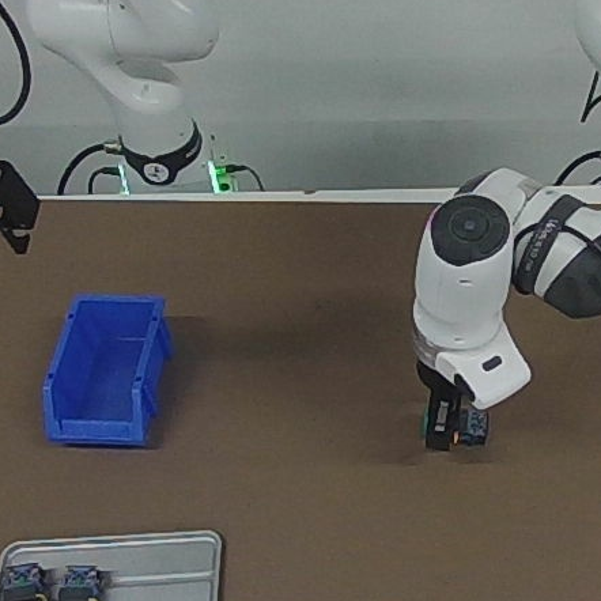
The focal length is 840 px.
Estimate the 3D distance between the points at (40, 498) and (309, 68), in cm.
114.1
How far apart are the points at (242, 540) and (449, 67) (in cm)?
121.0
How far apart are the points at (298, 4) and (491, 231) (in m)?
1.150
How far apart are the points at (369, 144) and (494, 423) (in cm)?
111.3
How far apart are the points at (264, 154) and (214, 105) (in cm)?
16.5
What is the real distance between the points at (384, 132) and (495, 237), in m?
1.286
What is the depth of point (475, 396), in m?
0.805
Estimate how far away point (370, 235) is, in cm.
120.6
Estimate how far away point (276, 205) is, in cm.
124.1
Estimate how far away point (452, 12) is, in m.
1.677
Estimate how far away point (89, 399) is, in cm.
102.6
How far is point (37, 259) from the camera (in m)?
1.167
